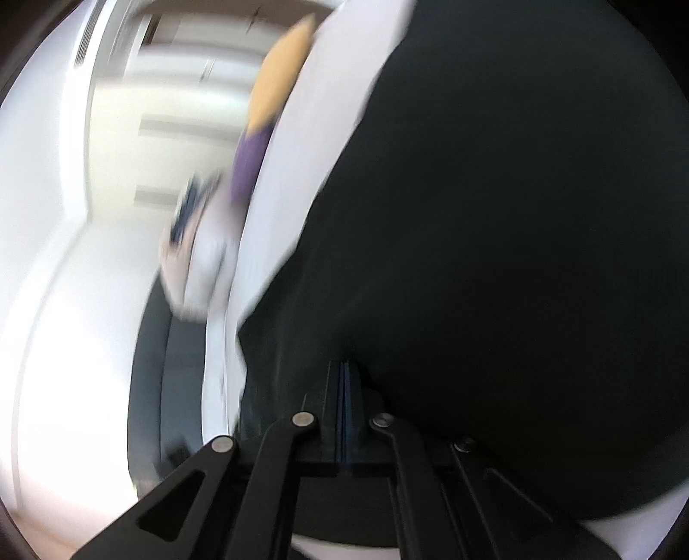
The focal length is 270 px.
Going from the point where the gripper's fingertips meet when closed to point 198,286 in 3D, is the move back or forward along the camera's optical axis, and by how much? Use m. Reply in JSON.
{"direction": "forward", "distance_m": 0.924}

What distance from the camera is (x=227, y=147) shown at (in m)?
2.184

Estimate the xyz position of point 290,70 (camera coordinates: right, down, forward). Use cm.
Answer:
(-15.2, -65.1, 54.8)

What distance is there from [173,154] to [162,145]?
6.58 inches

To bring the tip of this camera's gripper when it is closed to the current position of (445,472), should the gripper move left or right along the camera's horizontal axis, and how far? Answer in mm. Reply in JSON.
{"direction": "right", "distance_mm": 30}

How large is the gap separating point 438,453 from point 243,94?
2.859 meters

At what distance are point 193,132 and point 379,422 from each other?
2911 millimetres

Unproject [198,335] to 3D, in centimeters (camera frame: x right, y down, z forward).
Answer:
(-109.6, 30.0, 177.1)

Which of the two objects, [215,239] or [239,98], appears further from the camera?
[239,98]

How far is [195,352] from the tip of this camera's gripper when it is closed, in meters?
1.926

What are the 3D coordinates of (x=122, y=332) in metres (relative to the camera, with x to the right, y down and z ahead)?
(-1.925, 0.317, 1.700)

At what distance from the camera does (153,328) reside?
5.483ft

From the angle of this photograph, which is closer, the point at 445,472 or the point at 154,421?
the point at 445,472

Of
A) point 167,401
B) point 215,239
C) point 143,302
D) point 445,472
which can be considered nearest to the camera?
point 445,472

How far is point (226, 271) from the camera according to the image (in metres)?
1.049

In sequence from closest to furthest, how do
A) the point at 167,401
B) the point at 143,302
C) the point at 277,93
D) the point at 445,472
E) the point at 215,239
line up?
the point at 445,472, the point at 277,93, the point at 215,239, the point at 167,401, the point at 143,302

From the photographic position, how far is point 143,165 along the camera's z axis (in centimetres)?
193.6

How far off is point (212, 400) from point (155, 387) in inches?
24.31

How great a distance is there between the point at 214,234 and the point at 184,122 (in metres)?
1.936

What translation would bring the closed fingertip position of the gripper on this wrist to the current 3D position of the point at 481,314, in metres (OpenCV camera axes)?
(0.045, -0.030, -0.049)

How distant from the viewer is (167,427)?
1.262 metres

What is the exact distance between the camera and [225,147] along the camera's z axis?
2.178 meters

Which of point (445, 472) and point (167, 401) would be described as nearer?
point (445, 472)

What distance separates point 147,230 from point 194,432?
2454mm

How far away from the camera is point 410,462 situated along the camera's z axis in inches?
2.37

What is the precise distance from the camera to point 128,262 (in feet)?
6.967

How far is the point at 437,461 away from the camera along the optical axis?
6.5cm
